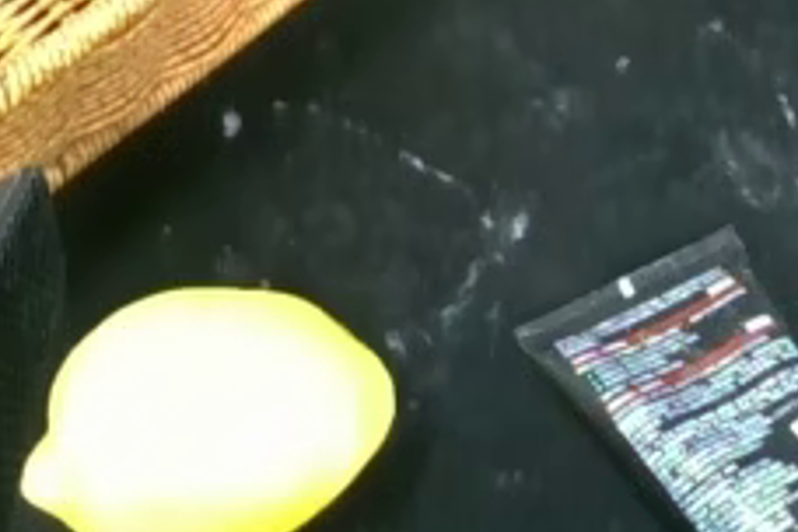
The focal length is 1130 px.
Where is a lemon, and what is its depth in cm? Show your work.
Position in the image: (211, 421)
Opposite edges: (84, 337), (319, 513)
Apparent size = √((319 − 84)² + (513 − 337)²) = 294 px
True size ≈ 6.8 cm
Depth = focal length × true size / apparent size = 1130 × 6.8 / 294 = 26.1 cm
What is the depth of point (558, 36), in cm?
36.3
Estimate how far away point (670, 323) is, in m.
0.324
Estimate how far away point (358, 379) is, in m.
0.271
